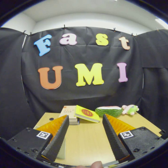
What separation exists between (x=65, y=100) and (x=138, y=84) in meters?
1.078

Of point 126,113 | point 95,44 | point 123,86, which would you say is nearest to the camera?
point 126,113

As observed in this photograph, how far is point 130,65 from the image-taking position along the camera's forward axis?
0.891 m

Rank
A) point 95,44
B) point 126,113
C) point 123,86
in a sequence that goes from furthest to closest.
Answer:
1. point 123,86
2. point 95,44
3. point 126,113

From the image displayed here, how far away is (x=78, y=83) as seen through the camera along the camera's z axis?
33.44 inches

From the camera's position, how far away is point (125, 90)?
93.0 cm

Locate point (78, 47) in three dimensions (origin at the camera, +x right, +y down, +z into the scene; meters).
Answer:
(-0.061, -0.490, 0.793)

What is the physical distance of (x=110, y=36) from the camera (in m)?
0.801

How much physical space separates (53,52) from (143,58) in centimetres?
129.3

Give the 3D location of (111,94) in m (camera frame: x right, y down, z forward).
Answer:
(0.348, 0.158, 0.904)

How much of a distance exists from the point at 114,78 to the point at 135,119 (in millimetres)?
629

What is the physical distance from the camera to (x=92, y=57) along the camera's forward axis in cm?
83.4

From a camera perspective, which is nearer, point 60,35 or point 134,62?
point 60,35

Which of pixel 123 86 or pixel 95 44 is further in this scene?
pixel 123 86

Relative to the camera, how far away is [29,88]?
0.761 metres

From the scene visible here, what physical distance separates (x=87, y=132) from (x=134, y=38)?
1646 mm

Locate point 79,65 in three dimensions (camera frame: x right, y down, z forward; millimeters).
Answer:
(-52, -235, 830)

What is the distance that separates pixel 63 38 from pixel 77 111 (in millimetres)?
968

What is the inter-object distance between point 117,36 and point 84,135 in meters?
1.427

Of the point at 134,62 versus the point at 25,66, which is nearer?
the point at 25,66

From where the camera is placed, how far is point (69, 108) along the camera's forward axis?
0.733 meters

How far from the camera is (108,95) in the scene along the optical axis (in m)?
0.900

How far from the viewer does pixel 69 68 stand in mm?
819
